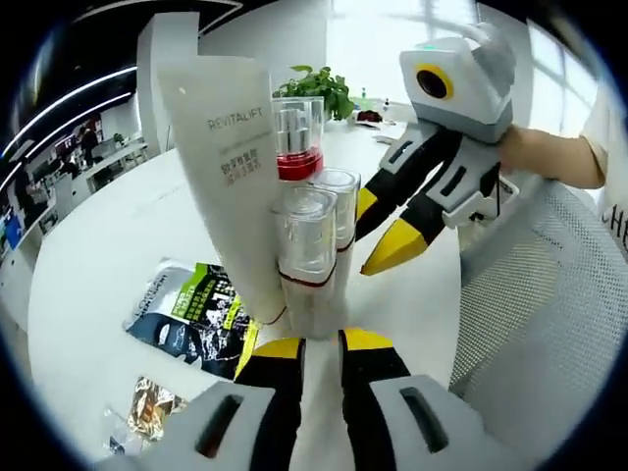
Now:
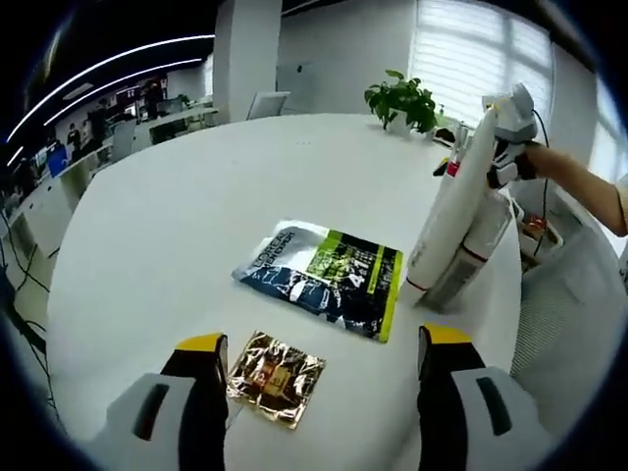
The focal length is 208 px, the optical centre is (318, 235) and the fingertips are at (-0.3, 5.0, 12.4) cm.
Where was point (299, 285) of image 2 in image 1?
[165, 329]
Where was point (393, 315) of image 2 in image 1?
[252, 350]
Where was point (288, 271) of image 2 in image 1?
[158, 316]
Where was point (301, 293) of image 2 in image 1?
[166, 337]
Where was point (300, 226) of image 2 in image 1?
[175, 265]
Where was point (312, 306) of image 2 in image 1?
[174, 349]
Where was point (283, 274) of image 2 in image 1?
[154, 320]
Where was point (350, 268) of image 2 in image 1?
[209, 303]
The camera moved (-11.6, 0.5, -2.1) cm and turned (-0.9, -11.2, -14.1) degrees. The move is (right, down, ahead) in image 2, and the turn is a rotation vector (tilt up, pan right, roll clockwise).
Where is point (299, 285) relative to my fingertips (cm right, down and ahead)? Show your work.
In image 1: (165, 329)
Lens distortion: too large to triangulate
Depth ≈ 19.3 cm
Right of the camera ≈ -1.9 cm
Down from the camera ≈ 4.8 cm
From the fingertips = (right, down, depth) − fingertips = (-1.9, 4.8, 19.3) − (-0.3, 5.0, 12.4) = (-1.6, -0.2, 6.9) cm
Between the fingers? no
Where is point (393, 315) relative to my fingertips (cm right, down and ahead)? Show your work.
In image 1: (252, 350)
Lens distortion: too large to triangulate
Depth ≈ 17.3 cm
Right of the camera ≈ 6.9 cm
Down from the camera ≈ 7.4 cm
From the fingertips = (right, down, depth) − fingertips = (6.9, 7.4, 17.3) − (-0.3, 5.0, 12.4) = (7.2, 2.4, 4.9) cm
Between the fingers? no
